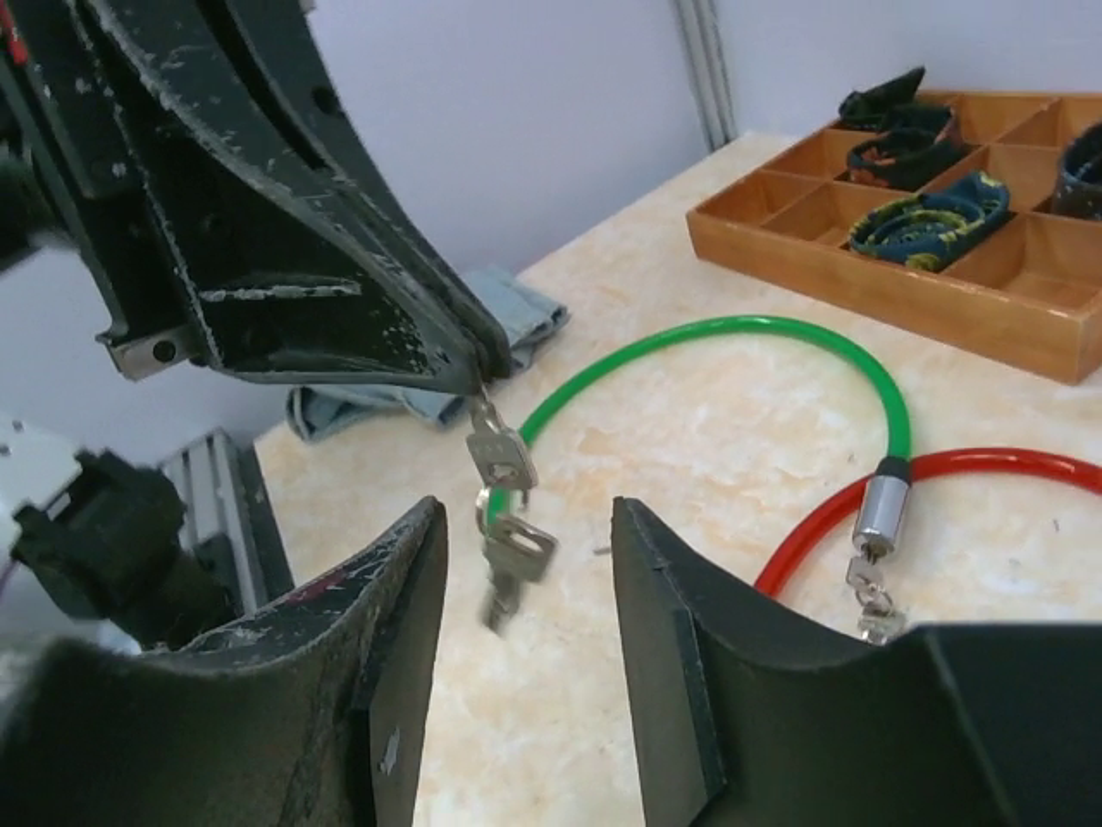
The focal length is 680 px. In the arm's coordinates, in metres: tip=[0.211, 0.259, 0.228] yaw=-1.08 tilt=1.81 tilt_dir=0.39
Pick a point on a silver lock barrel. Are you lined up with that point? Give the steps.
Silver lock barrel: at (879, 529)
Going straight down, the gripper lands: below the image
Error right in the image ≈ 0.111 m
Error up in the image ≈ 0.124 m
Image right, in the arm's axes = (cos(yaw), sin(yaw)) = (cos(-1.08), sin(-1.08)) = (0.471, -0.882)
Image up, in the arm's axes = (-sin(yaw), cos(yaw)) = (0.882, 0.471)
Move = error right × image right + error up × image up = 0.111 × (0.471, -0.882) + 0.124 × (0.882, 0.471) = (0.162, -0.039) m
Goal = tip + move = (0.211, 0.259) + (0.162, -0.039) = (0.373, 0.220) m
Distance to move = √(0.162² + (-0.039)²) = 0.167 m
Lined up (within 0.02 m)? 0.167 ≥ 0.02, so no
